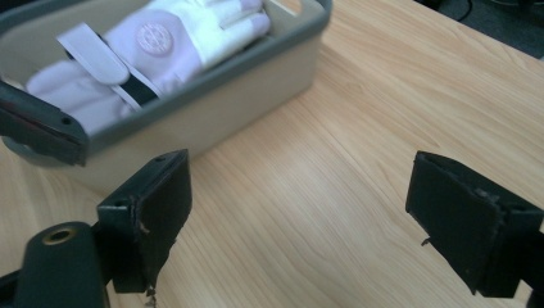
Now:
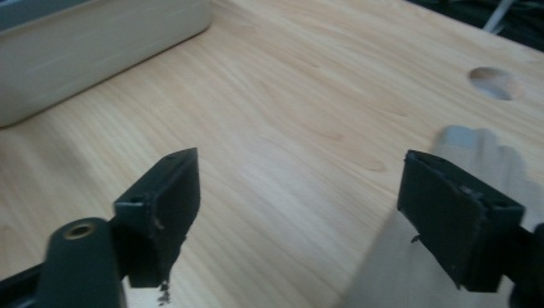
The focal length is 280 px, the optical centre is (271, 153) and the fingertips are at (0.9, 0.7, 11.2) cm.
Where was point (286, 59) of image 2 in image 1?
[402, 133]
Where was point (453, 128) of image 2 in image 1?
out of view
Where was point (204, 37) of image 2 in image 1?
[308, 97]
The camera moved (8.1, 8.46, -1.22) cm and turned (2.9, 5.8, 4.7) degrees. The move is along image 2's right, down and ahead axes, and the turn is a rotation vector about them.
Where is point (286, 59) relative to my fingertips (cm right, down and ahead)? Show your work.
Match in image 1: (402, 133)
Lens distortion: small
Corrected for the turn = (402, 133) rotated by (-2.9, -5.8, -4.7) degrees = (367, 139)
Shift in x = 367 - 286 = 81 px
Pixels from centre = 367 - 271 = 96 px
Depth = (focal length * move right - pixels from centre * move ahead) / shift = (280 * 8.1 - 96 * (-1.22)) / 81 = (2268 - (-117.12)) / 81 = 2385.12 / 81 = 29.4 cm
Right of the camera = (x - centre x) * depth / focal length = (286 - 271) * 29.4 / 280 = 1.6 cm
Down from the camera = (y - centre y) * depth / focal length = (59 - 153) * 29.4 / 280 = -9.9 cm
Offset = (right, down, depth) - fingertips = (1.6, -9.9, 29.4) - (0.9, 0.7, 11.2) = (0.7, -10.6, 18.2) cm
Between the fingers? no
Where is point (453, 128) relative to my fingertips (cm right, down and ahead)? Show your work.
Match in image 1: out of view, so can't triangulate
Depth by eye: about 22.1 cm
Right of the camera = (x - centre x) * depth / focal length = (453 - 271) * 22.1 / 280 = 14.4 cm
Down from the camera = (y - centre y) * depth / focal length = (128 - 153) * 22.1 / 280 = -2.0 cm
Offset = (right, down, depth) - fingertips = (14.4, -2.0, 22.1) - (0.9, 0.7, 11.2) = (13.5, -2.7, 10.9) cm
Between the fingers? no
